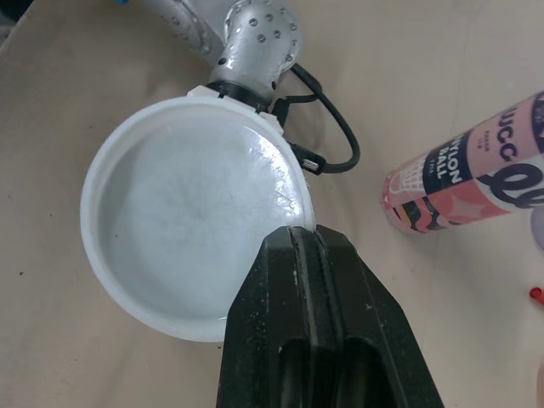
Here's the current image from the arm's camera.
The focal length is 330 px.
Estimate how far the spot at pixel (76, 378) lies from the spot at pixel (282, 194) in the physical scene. around 0.185 m
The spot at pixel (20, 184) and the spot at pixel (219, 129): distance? around 0.179 m
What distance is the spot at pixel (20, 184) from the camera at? around 0.213 m
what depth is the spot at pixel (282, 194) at around 0.109 m
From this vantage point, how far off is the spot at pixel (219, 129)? around 0.110 m
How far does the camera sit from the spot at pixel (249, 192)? around 0.112 m
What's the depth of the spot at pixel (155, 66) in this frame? around 0.260 m
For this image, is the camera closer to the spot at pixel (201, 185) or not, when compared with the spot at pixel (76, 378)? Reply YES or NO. YES
